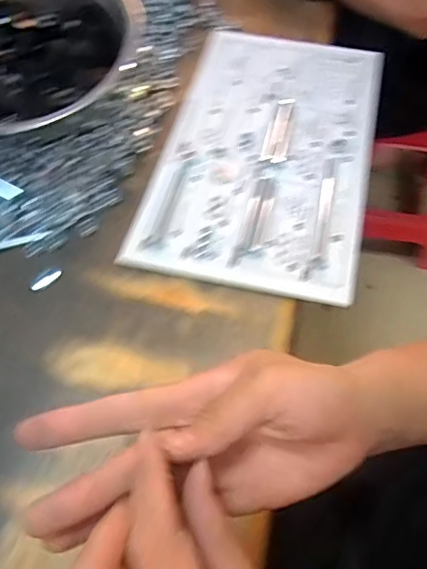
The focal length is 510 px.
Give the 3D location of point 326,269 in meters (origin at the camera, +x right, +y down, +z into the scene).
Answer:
(0.117, -0.016, 0.525)

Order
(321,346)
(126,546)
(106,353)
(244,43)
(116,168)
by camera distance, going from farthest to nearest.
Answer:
(321,346) → (244,43) → (116,168) → (106,353) → (126,546)

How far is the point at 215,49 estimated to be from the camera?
2.310 feet

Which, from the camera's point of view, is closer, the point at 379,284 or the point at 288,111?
the point at 288,111

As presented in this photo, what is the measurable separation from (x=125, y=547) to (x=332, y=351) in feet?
3.610

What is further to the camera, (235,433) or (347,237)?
(347,237)

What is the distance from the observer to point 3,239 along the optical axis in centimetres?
55.6

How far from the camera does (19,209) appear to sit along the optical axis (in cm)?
56.7

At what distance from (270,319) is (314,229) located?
117mm

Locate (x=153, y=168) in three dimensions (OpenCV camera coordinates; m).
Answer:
(-0.071, -0.138, 0.602)

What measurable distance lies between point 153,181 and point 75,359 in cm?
21.9

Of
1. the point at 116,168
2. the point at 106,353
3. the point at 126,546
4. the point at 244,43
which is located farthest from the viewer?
the point at 244,43

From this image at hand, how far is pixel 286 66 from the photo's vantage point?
0.669 metres

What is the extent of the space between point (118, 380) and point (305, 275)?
20.7cm

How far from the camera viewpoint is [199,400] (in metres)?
0.255

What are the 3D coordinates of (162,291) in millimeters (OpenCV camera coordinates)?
(-50, 6, 523)

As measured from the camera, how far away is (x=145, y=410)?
25.2cm

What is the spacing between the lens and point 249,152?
60.8 centimetres

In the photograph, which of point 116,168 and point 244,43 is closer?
point 116,168

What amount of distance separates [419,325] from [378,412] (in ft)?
3.734

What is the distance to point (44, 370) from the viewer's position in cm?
49.4

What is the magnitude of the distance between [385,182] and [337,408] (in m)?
1.354

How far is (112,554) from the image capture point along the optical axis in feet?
0.662
